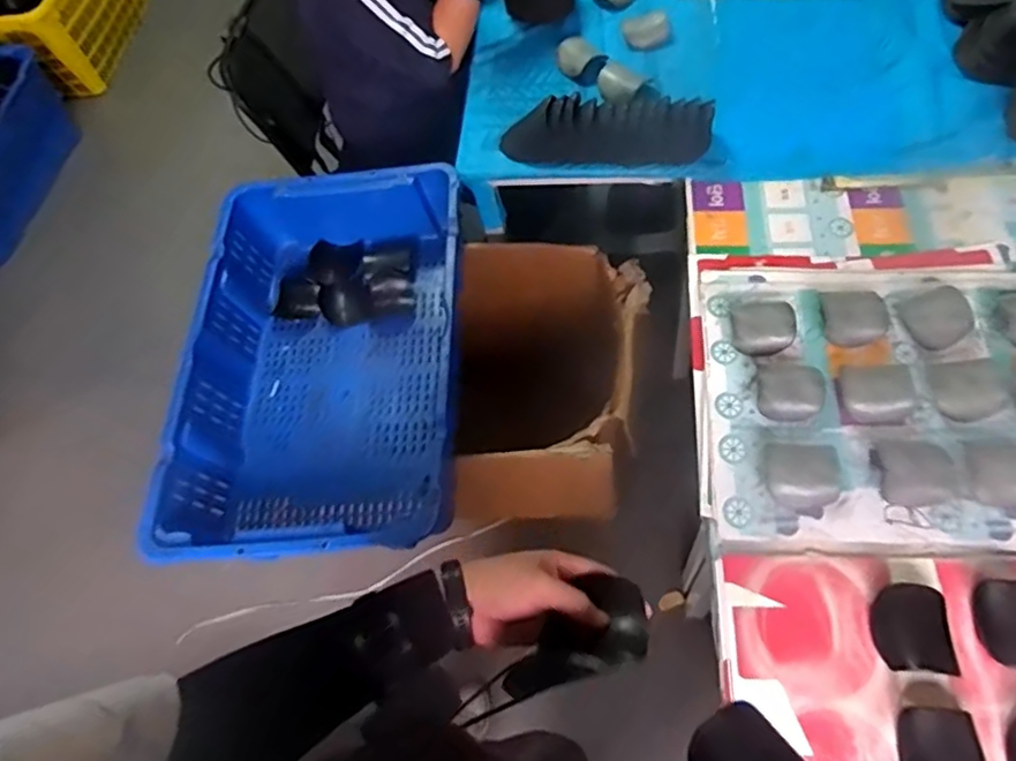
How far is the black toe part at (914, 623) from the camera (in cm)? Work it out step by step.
Endpoints: (913, 582), (913, 670)
Real size ≈ 10.0 cm
Apparent size = 670 − 582 = 88 px
Focal length ≈ 670 px
Distance from the camera = focal length × real size ÷ apparent size = 670 × 10.0 ÷ 88 = 76.1 cm
